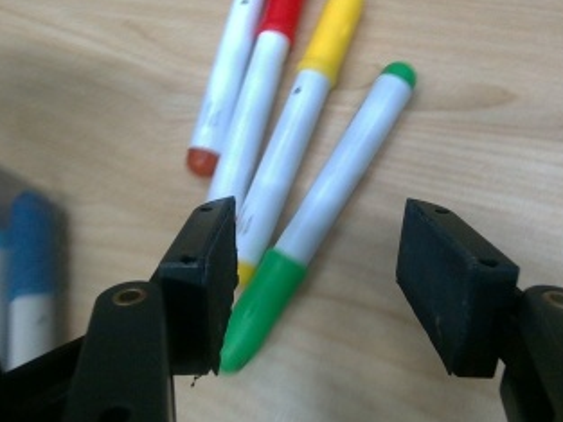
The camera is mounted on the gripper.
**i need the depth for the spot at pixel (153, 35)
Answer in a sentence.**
The depth of the spot at pixel (153, 35) is 201 millimeters.

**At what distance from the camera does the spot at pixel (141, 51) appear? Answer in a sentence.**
Looking through the camera, the spot at pixel (141, 51) is about 200 millimeters away.

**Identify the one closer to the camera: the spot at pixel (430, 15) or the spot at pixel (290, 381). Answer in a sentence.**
Between the spot at pixel (430, 15) and the spot at pixel (290, 381), the one closer to the camera is the spot at pixel (290, 381).

